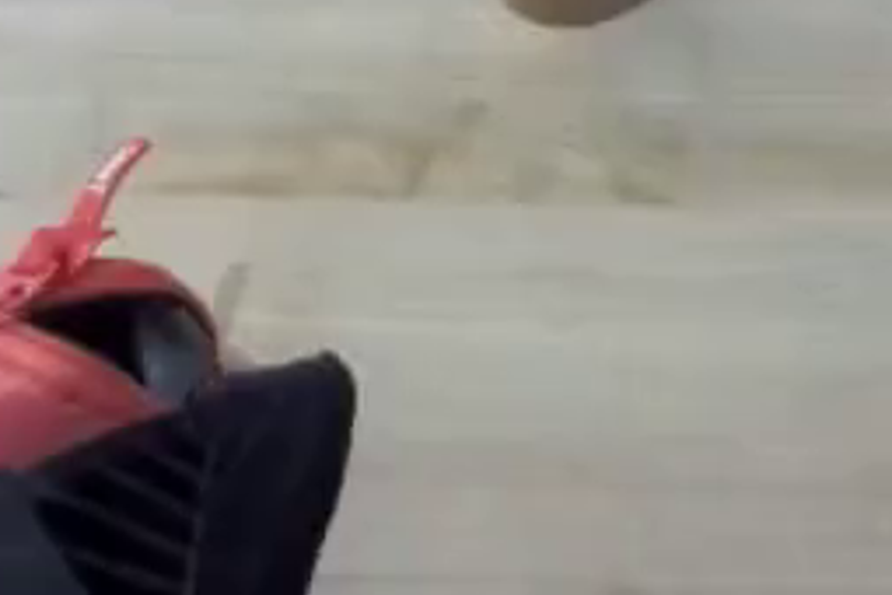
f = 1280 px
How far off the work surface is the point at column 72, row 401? about 7.0 cm
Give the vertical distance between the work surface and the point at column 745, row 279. about 0.0 cm
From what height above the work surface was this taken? about 32.8 cm
